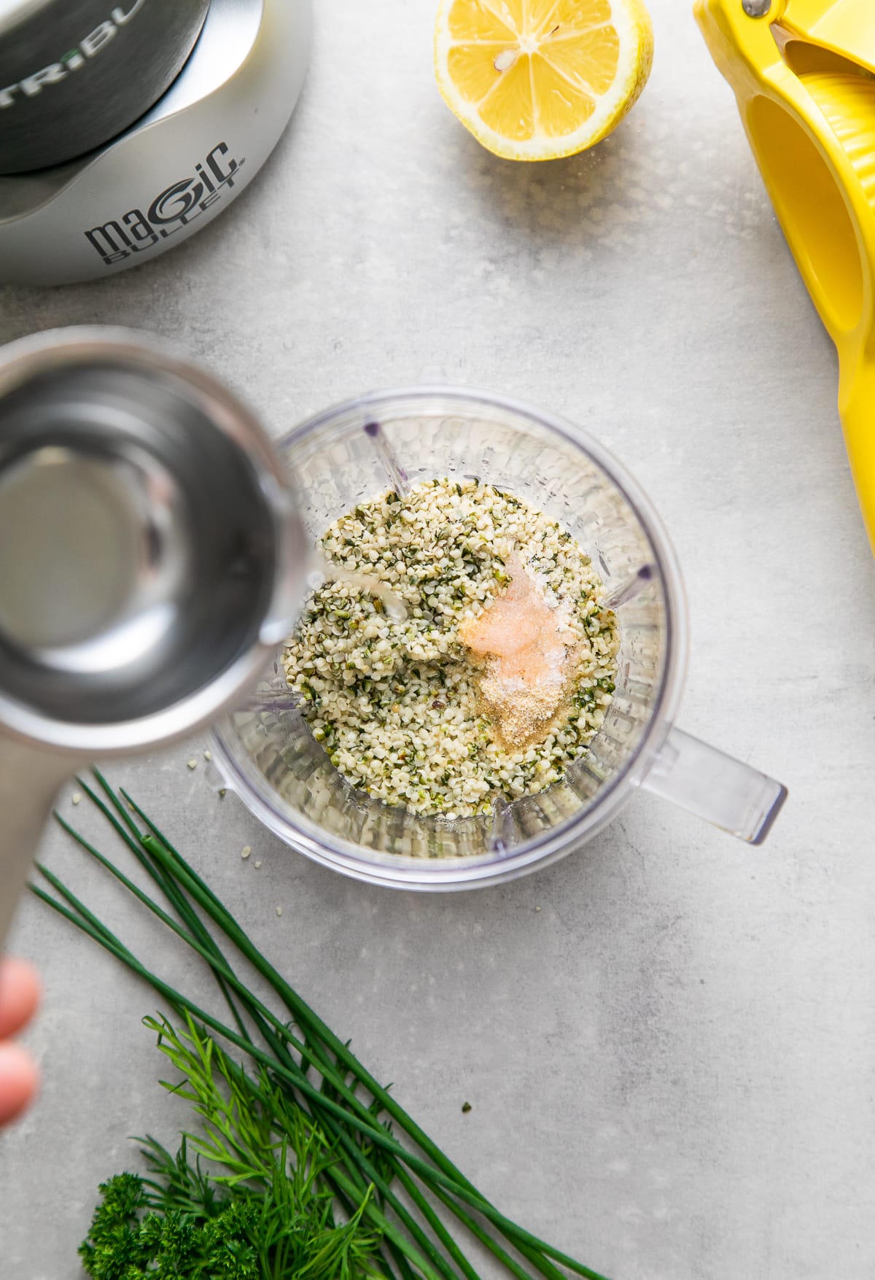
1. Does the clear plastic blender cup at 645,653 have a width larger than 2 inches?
Yes.
